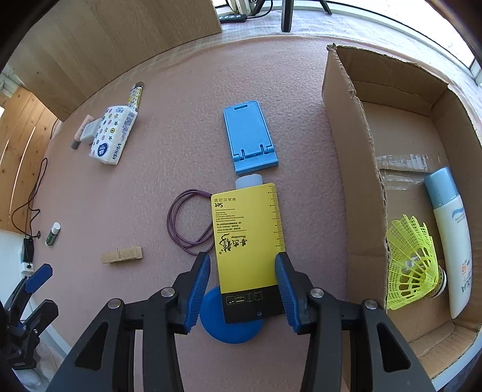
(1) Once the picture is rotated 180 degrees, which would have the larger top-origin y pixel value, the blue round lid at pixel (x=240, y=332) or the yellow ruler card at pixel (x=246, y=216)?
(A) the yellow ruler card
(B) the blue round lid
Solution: A
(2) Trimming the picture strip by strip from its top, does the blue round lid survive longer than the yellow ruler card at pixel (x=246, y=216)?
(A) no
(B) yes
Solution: B
